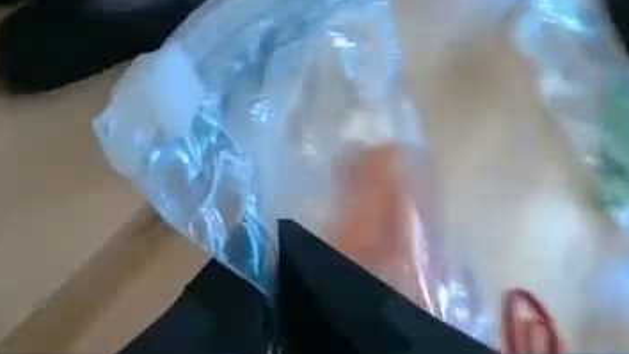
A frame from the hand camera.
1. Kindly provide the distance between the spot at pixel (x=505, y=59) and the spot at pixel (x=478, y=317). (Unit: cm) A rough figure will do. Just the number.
15
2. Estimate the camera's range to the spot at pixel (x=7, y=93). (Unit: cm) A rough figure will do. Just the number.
12
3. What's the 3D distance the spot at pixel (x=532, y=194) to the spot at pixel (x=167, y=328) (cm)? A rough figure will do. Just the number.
28
